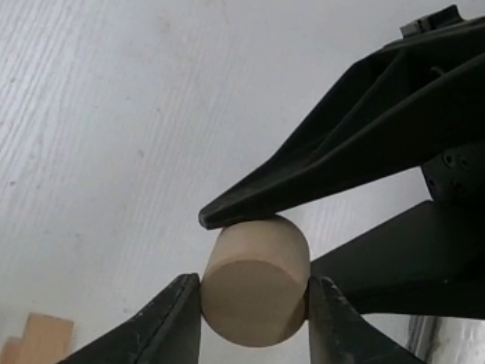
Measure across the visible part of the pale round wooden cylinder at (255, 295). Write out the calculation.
Real size ≈ 3.5 cm
Edge pixels: (255, 222), (255, 346)
Apparent size = 346 - 222 = 124 px
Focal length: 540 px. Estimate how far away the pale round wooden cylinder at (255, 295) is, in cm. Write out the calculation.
Depth = focal length * real size / apparent size = 540 * 3.5 / 124 = 15.2 cm
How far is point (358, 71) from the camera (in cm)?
17.9
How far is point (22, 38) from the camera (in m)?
0.339
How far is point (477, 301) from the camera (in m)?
0.146
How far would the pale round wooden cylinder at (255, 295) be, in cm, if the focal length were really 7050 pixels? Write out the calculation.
Depth = focal length * real size / apparent size = 7050 * 3.5 / 124 = 199.0 cm
